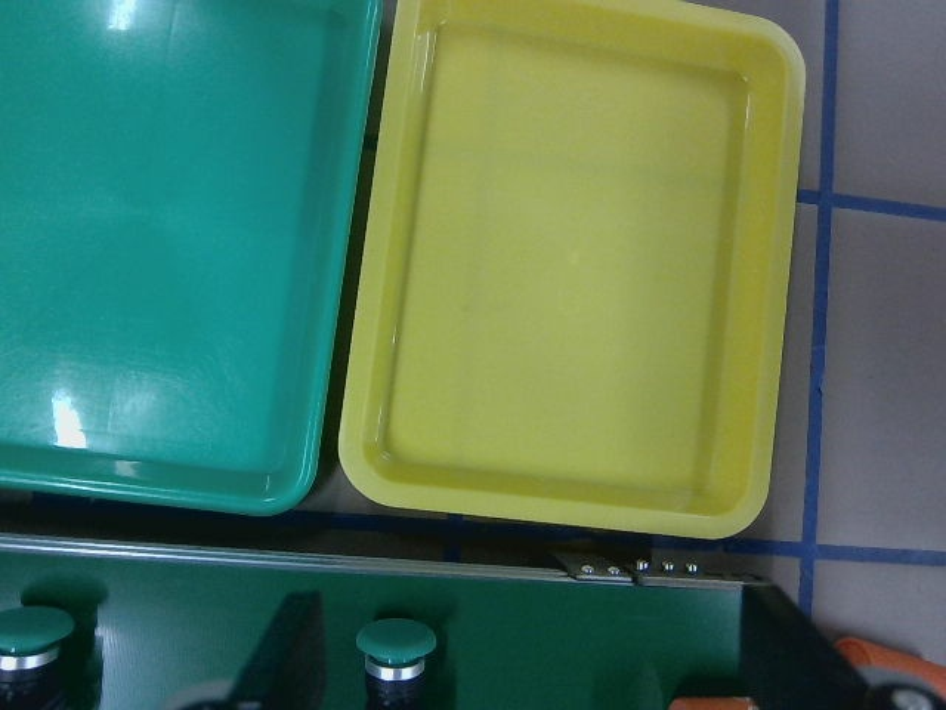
Horizontally in the image, which side of the gripper is the green-capped button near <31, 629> on?
left

Horizontally in the photo, is the path from the yellow tray near <566, 346> to the green-capped button to the right or to the left?
left

For moving the green-capped button to the yellow tray near <566, 346>, state the direction in the image: up or down.
up

